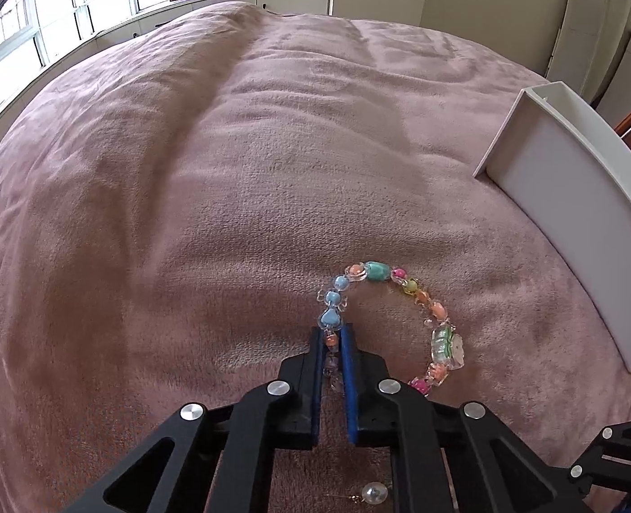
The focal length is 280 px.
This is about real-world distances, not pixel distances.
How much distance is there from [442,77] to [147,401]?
1.574 ft

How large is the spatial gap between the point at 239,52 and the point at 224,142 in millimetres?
237

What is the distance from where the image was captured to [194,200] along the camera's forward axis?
0.150 metres

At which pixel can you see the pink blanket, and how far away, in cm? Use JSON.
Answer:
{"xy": [189, 189], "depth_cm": 15.5}

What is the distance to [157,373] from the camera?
110 mm

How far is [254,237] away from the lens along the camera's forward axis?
14.0 centimetres

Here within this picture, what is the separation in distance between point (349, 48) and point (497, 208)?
1.056 ft

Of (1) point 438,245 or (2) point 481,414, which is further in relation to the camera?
(1) point 438,245

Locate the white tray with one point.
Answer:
(594, 207)

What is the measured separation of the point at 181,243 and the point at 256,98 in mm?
149

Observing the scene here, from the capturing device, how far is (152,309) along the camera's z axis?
4.93 inches

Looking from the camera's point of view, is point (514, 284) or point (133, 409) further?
point (514, 284)

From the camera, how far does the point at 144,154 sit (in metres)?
0.161

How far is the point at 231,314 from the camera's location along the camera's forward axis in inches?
4.88

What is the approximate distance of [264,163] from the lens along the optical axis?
16.4 cm

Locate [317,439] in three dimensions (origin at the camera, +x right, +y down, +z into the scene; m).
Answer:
(0.000, 0.052, 0.066)

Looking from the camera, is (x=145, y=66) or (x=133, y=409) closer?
(x=133, y=409)

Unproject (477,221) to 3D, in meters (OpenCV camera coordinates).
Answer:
(0.116, -0.026, 0.173)

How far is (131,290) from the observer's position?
13.0 centimetres
